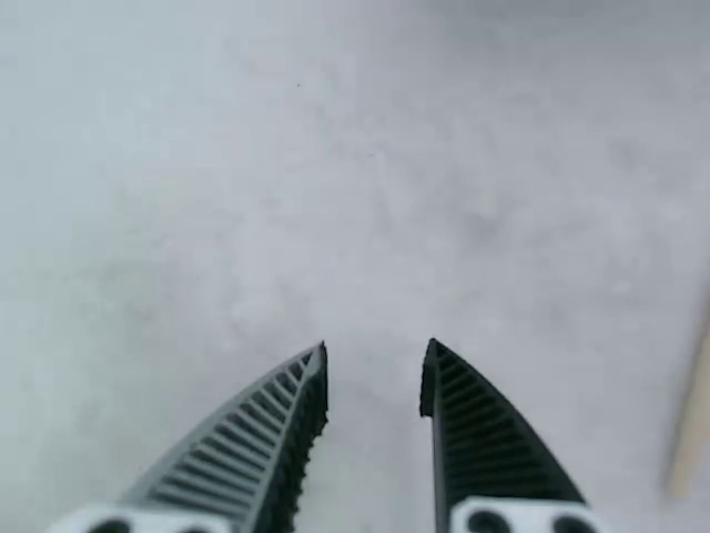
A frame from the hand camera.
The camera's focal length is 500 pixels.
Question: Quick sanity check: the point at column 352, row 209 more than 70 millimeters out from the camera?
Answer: yes

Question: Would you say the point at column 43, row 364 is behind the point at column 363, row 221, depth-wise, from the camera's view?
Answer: yes

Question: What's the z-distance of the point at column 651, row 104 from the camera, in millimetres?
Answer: approximately 147 millimeters

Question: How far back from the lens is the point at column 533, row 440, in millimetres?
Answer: approximately 92 millimeters

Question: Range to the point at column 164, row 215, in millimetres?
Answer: approximately 186 millimeters

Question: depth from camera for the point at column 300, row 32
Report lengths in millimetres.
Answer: approximately 179 millimeters

